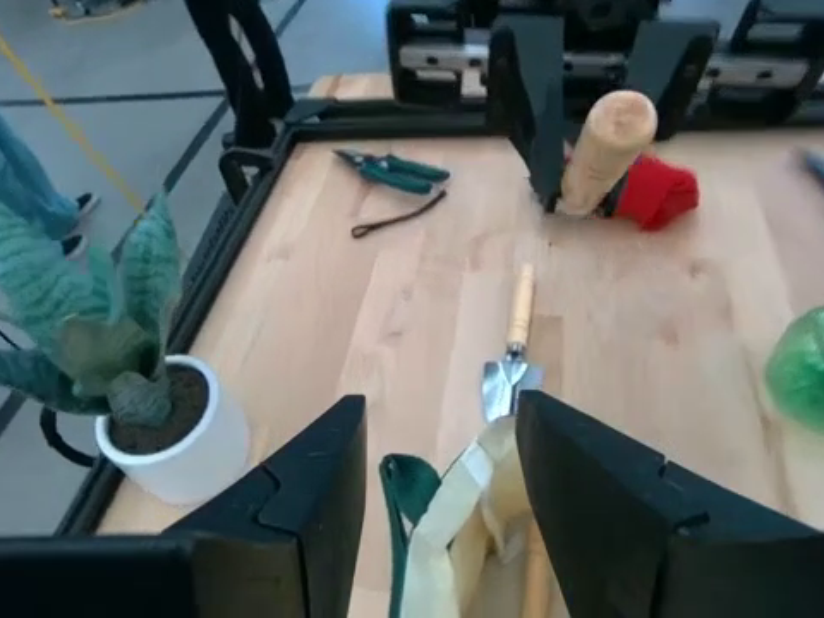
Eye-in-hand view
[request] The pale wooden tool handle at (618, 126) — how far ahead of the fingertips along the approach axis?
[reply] 4.8 cm forward.
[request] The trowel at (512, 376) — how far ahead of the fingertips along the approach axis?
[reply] 31.9 cm forward.
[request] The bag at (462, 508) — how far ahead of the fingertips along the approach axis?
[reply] 12.5 cm forward.
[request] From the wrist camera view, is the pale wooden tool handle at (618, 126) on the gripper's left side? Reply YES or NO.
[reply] NO
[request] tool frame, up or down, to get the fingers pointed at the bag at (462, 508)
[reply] In the gripper's own frame, the vertical direction toward the bag at (462, 508) is down.
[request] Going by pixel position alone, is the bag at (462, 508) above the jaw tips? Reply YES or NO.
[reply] NO.
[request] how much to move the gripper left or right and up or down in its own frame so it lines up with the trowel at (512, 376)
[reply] The gripper should go 9.4 cm to the right and 15.0 cm down.
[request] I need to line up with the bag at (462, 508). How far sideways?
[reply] Estimate: 2.7 cm to the right.
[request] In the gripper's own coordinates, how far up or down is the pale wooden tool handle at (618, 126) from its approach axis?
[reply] You'd move 5.3 cm up.
